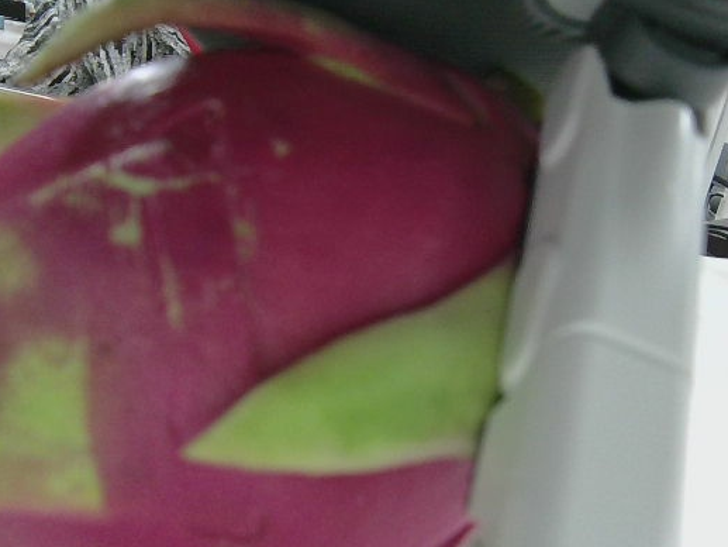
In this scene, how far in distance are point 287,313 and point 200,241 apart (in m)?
0.01

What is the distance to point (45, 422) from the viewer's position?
71mm

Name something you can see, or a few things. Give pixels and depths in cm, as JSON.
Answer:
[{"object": "dragon fruit", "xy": [223, 348], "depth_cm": 6.9}]

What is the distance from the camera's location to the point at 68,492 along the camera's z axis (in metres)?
0.07

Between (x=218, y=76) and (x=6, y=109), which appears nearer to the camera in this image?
(x=218, y=76)

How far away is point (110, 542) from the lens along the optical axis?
7.3 centimetres

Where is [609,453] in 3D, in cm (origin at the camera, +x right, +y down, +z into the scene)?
(2.3, 1.7, 6.1)

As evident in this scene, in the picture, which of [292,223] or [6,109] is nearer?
[292,223]

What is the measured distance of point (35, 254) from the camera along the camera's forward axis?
0.07 metres

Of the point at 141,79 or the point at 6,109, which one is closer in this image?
the point at 141,79

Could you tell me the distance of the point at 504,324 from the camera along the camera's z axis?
2.82 inches

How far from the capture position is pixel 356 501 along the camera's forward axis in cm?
7.2

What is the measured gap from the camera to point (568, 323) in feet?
0.21

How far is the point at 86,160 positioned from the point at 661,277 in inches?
2.39

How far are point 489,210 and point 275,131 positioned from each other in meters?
0.03

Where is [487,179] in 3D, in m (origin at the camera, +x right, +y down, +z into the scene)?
(0.014, -0.011, 0.074)

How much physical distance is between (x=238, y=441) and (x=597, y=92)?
2.09 inches

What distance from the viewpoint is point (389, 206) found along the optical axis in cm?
7.0
